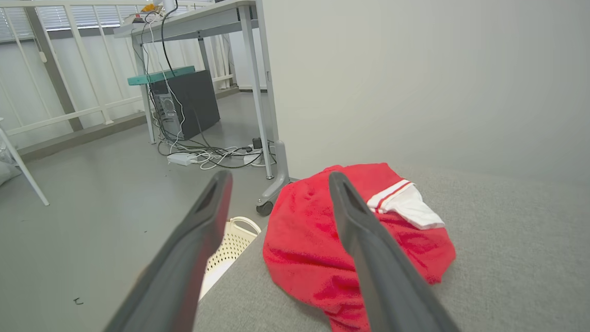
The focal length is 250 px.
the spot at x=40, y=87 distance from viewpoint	72.0 in
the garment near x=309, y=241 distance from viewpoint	10.7 in
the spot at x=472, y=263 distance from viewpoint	10.2 in
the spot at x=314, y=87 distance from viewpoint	32.3 in
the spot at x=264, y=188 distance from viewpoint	45.1 in
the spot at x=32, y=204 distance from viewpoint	51.2 in
